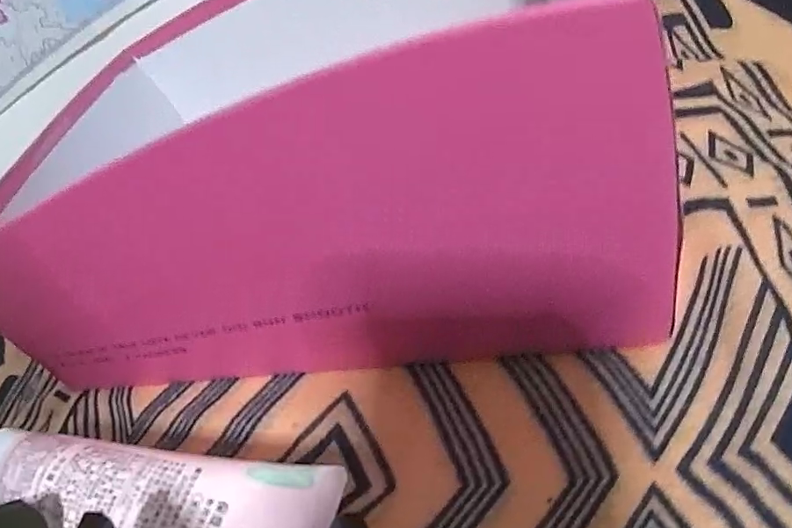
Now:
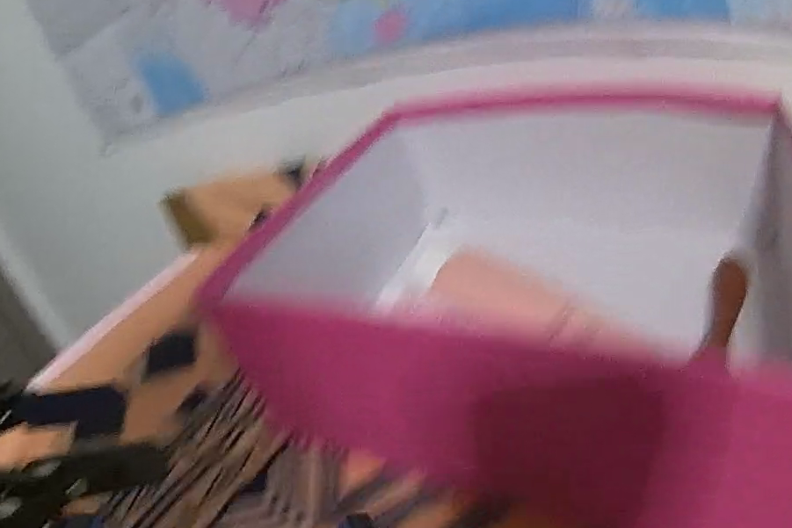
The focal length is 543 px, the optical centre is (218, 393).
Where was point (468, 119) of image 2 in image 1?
[196, 28]
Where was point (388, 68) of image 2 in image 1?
[121, 15]
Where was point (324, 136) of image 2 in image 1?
hidden
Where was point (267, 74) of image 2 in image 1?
[18, 65]
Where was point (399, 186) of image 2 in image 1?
[149, 118]
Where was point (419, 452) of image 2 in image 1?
[181, 344]
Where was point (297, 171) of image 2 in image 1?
hidden
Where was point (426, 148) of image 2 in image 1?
[168, 73]
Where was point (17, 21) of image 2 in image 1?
out of view
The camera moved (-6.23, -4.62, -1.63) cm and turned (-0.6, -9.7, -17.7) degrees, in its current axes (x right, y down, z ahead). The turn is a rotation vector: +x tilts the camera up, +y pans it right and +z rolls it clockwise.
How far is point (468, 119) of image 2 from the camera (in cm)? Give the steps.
Match in image 1: (196, 28)
Lens distortion: too large to triangulate
Depth ~ 31.7 cm
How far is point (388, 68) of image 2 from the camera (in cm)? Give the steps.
Match in image 1: (121, 15)
Lens distortion: too large to triangulate
Depth ~ 37.8 cm
